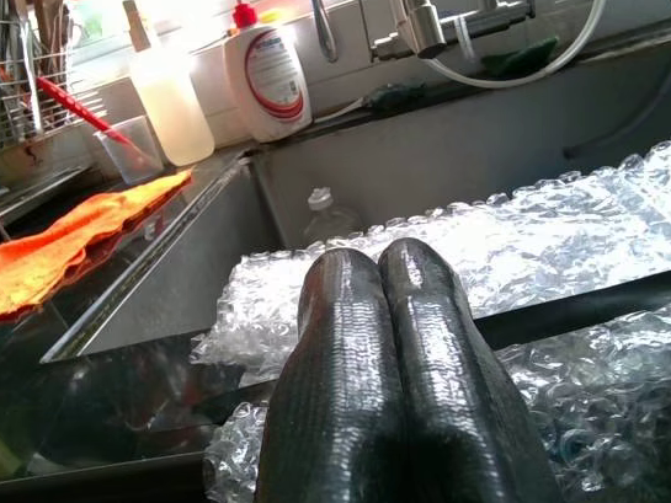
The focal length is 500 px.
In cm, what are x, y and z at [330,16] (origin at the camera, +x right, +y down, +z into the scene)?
(-0.6, -29.4, 60.1)

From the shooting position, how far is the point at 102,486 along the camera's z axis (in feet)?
0.543

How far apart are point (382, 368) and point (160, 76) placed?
0.631 metres

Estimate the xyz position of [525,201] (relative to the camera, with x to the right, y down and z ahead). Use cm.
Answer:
(7.4, -2.0, 18.8)

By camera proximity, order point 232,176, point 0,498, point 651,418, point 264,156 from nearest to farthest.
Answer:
point 651,418 < point 0,498 < point 232,176 < point 264,156

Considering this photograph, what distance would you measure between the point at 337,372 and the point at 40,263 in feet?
1.383

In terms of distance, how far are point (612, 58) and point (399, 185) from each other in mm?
275

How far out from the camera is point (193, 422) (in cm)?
16.9

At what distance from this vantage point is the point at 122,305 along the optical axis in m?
0.319

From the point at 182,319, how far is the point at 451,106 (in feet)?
1.266

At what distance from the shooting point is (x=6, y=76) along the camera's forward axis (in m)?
0.519

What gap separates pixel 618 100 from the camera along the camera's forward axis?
1.797 ft

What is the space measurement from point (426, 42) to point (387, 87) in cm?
23.1

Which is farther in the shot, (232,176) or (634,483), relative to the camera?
(232,176)

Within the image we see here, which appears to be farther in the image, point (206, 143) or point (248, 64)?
point (206, 143)

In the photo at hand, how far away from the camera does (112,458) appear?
0.169 metres

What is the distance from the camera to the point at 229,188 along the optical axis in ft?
1.750

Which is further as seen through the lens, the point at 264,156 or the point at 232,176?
the point at 264,156

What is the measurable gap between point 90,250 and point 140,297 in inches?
4.62

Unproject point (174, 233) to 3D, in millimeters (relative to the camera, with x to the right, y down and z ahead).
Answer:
(-136, -16, 412)

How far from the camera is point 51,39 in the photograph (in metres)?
0.577

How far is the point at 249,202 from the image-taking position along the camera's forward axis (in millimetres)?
579

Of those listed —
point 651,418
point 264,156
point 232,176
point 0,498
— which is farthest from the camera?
point 264,156
